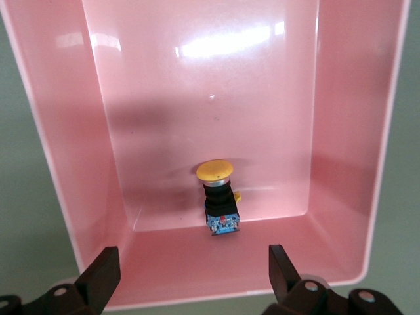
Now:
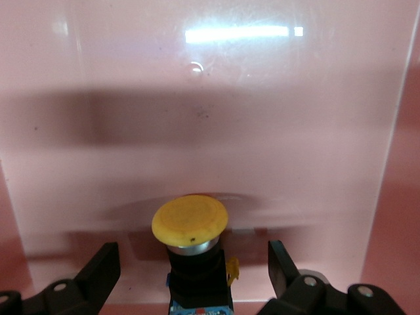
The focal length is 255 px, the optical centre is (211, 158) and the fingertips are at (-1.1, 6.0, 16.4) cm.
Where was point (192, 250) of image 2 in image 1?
[217, 184]
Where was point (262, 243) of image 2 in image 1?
[252, 185]
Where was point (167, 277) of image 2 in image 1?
[204, 203]
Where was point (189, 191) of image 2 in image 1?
[211, 159]
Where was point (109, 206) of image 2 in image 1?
[169, 170]
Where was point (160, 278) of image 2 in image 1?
[198, 210]
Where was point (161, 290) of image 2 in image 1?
[200, 218]
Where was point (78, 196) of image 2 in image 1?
[153, 165]
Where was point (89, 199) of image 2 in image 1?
[159, 167]
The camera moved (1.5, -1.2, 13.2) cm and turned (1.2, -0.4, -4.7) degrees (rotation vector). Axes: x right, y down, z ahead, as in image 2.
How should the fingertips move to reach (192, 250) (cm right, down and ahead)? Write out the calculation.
In image 1: (217, 184)
Lens distortion: small
With the camera's turn undone = (217, 184) rotated by (-1.2, 0.4, 4.7) degrees = (216, 190)
Parallax in y = 190 - 250 = -60 px
Pixels from centre = 190 - 158 = 32 px
Depth = (focal length × move down - pixels from centre × move ahead) / parallax = (255 × (-1.2) - 32 × 13.2) / (-60) = (-306 - 422.4) / (-60) = -728.4 / (-60) = 12.1 cm
Right of the camera = (x - centre x) × depth / focal length = (192 - 211) × 12.1 / 255 = -0.9 cm
Down from the camera = (y - centre y) × depth / focal length = (250 - 158) × 12.1 / 255 = 4.4 cm
Offset = (right, down, depth) - fingertips = (-0.9, 4.4, 12.1) - (-1.1, 6.0, 16.4) = (0.2, -1.6, -4.3) cm
Between the fingers? no
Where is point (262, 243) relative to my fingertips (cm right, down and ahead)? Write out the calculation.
In image 1: (252, 185)
Lens distortion: small
With the camera's turn undone = (252, 185) rotated by (-1.2, 0.4, 4.7) degrees = (251, 194)
Parallax in y = 194 - 243 = -49 px
Pixels from centre = 194 - 158 = 36 px
Depth = (focal length × move down - pixels from centre × move ahead) / parallax = (255 × (-1.2) - 36 × 13.2) / (-49) = (-306 - 475.2) / (-49) = -781.2 / (-49) = 15.9 cm
Right of the camera = (x - centre x) × depth / focal length = (262 - 211) × 15.9 / 255 = 3.2 cm
Down from the camera = (y - centre y) × depth / focal length = (243 - 158) × 15.9 / 255 = 5.3 cm
Offset = (right, down, depth) - fingertips = (3.2, 5.3, 15.9) - (-1.1, 6.0, 16.4) = (4.3, -0.7, -0.5) cm
Between the fingers? maybe
